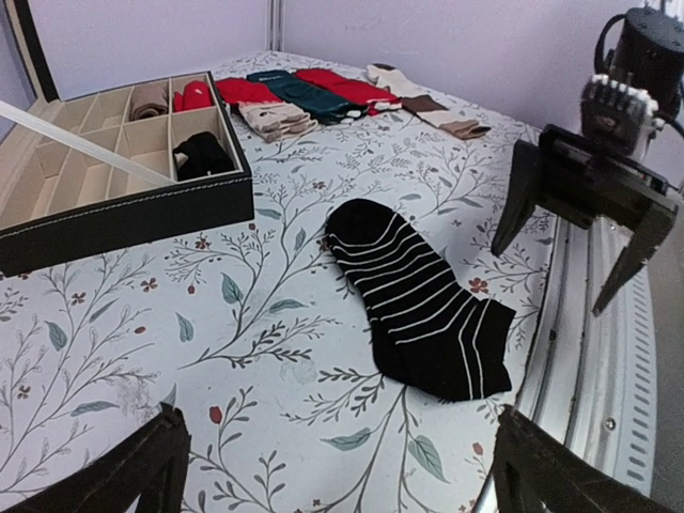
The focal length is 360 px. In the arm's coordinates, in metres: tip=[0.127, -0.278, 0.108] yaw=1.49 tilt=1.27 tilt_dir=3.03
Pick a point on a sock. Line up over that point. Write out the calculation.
Sock: pixel (438, 336)
Where the gripper would land: (319, 493)
Offset right in the image ≈ 0.077 m
Offset up in the image ≈ 0.103 m
Image right, in the arm's axes = (cos(yaw), sin(yaw)) = (cos(1.49), sin(1.49)) = (0.081, 0.997)
Image up, in the arm's axes = (-sin(yaw), cos(yaw)) = (-0.997, 0.081)
Move = offset right * image right + offset up * image up = 0.077 * (0.081, 0.997) + 0.103 * (-0.997, 0.081) = (-0.096, 0.085) m
Target = tip + move = (0.127, -0.278) + (-0.096, 0.085) = (0.031, -0.193) m
Length of the move = sqrt((-0.096)^2 + 0.085^2) = 0.128 m
Lined up to begin with (within 0.02 m)? 0.128 >= 0.02, so no
